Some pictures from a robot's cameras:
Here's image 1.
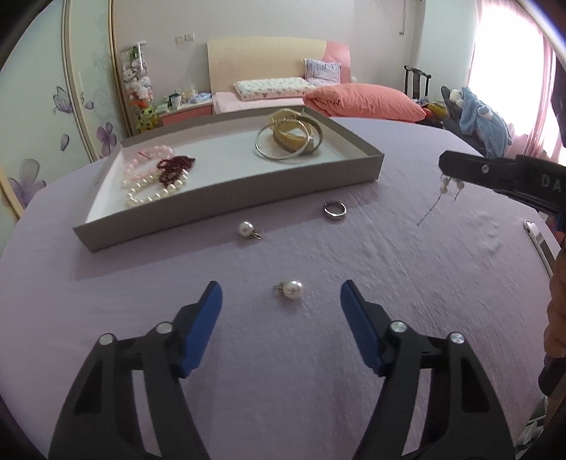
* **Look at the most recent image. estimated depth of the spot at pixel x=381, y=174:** 24.6 cm
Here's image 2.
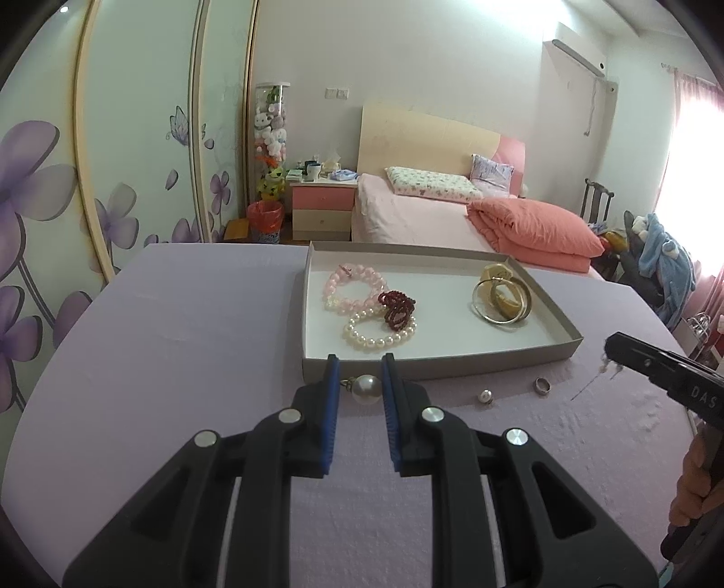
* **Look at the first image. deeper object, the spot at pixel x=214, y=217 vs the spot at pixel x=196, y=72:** the spot at pixel x=196, y=72
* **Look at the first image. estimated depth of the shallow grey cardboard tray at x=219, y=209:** 18.2 cm
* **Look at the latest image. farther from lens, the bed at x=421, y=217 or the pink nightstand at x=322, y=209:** the pink nightstand
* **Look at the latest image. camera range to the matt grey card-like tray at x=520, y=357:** 24.5 cm
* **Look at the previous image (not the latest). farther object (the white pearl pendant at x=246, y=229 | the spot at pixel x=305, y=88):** the spot at pixel x=305, y=88
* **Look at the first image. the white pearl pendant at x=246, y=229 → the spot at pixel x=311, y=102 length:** 147.4 cm
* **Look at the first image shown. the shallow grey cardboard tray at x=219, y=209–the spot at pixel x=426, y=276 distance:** 18.4 cm
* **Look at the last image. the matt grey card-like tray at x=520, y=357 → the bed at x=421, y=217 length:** 130.4 cm
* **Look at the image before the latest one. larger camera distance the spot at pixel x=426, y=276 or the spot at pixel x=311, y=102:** the spot at pixel x=311, y=102
